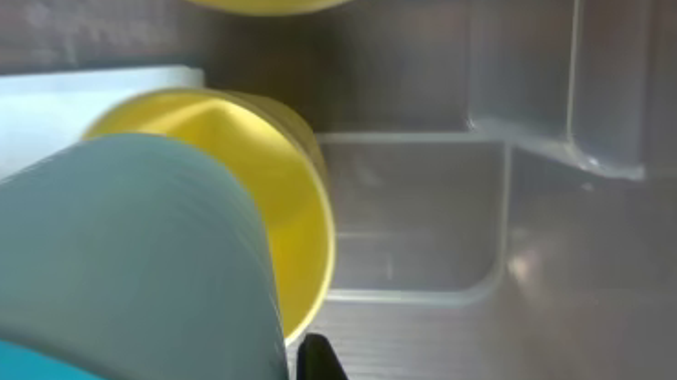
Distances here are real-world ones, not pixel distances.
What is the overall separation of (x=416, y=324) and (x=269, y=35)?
0.13 m

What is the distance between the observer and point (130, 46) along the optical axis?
0.748 ft

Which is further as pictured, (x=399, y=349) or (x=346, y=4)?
(x=399, y=349)

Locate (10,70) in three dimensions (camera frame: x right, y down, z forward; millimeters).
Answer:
(-137, -50, 232)

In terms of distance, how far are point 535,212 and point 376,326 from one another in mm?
80

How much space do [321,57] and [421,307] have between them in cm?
11.1

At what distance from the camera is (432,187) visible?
0.790ft

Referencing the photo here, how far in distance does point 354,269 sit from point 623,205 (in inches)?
4.22

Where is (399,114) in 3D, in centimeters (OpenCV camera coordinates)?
(2.3, -3.0, 23.3)

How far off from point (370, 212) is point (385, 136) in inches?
1.26

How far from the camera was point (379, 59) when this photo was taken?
8.99 inches

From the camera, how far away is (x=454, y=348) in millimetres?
259

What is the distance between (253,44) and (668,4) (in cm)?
15.1

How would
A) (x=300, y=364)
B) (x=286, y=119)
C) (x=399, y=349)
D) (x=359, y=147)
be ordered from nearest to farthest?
1. (x=300, y=364)
2. (x=286, y=119)
3. (x=359, y=147)
4. (x=399, y=349)

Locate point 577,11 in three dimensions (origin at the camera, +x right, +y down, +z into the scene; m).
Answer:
(0.086, -0.065, 0.223)

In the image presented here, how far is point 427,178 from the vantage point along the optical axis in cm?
24.0

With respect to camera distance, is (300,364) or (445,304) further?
(445,304)

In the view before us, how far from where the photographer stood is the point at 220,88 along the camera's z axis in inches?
9.17

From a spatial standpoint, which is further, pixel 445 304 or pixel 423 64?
pixel 445 304

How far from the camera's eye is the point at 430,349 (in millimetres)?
259

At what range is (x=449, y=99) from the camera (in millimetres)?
232

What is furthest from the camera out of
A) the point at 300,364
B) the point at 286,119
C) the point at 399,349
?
the point at 399,349

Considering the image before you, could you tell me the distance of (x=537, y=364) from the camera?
0.851ft
